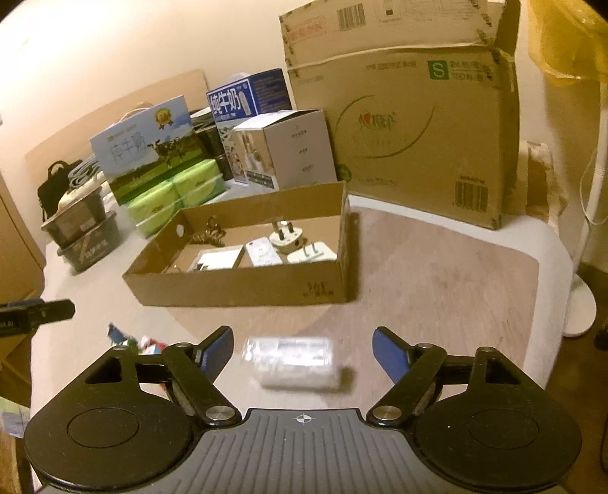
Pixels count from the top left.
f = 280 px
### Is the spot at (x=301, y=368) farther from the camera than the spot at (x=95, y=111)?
no

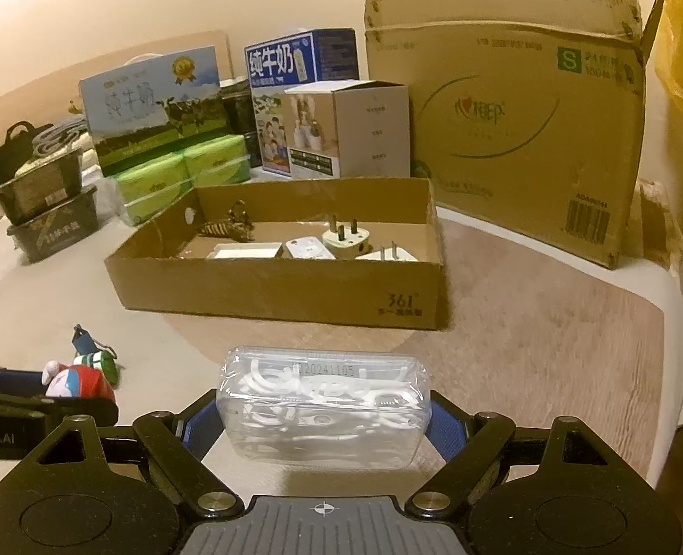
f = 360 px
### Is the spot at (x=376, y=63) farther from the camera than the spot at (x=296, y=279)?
yes

